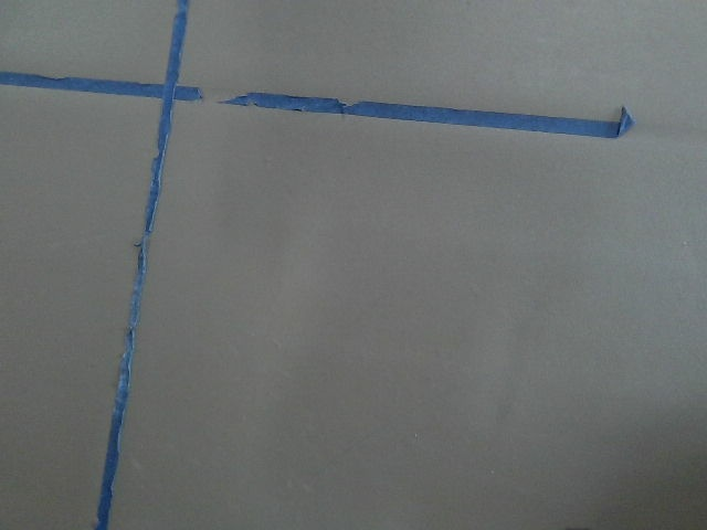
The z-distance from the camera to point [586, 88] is 32 cm.
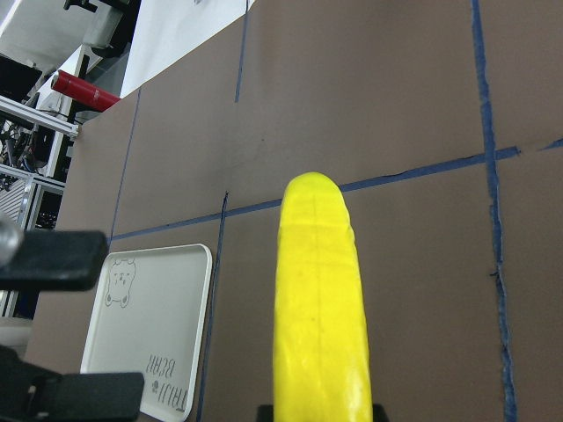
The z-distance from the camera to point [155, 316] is 71 cm.
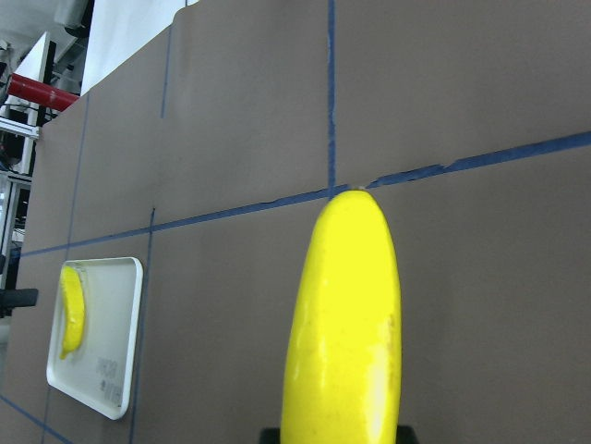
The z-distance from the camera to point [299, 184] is 51 cm.
